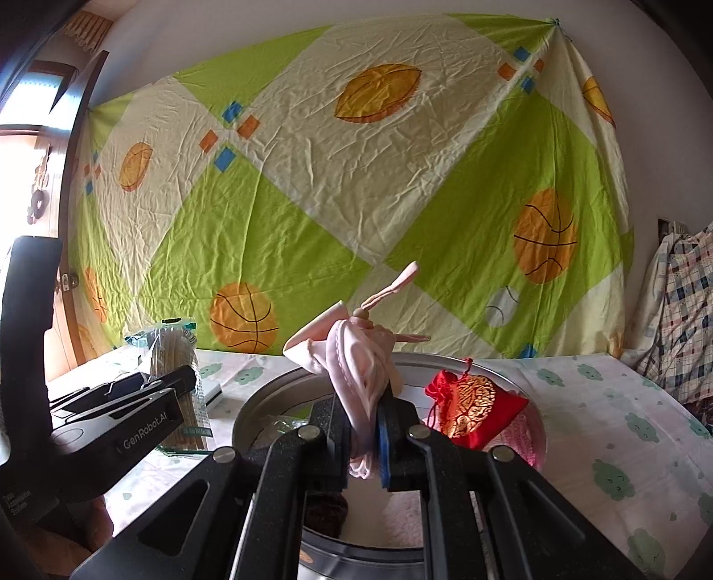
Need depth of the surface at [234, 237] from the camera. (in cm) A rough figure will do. About 42cm.
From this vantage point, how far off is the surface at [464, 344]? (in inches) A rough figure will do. About 17in.
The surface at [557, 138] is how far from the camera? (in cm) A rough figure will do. About 32cm.
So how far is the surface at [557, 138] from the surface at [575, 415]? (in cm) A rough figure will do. About 45cm.
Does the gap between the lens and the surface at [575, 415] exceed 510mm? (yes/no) No.
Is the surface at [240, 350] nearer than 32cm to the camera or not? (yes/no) No.
